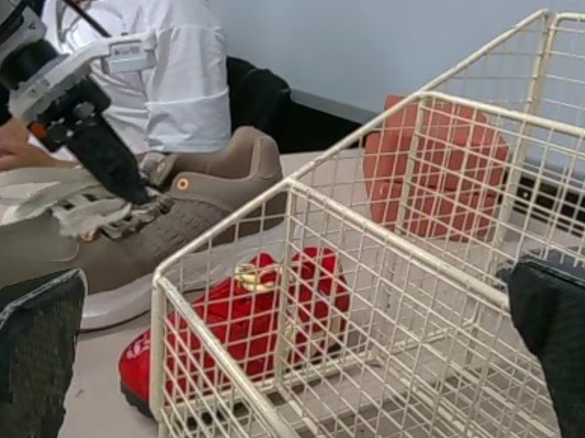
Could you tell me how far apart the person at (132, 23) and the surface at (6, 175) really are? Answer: Around 54.0 centimeters, point to point.
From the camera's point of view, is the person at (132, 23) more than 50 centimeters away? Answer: Yep
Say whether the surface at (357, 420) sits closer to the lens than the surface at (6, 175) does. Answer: Yep
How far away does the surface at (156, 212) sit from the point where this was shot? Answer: Its depth is about 39.6 centimeters.
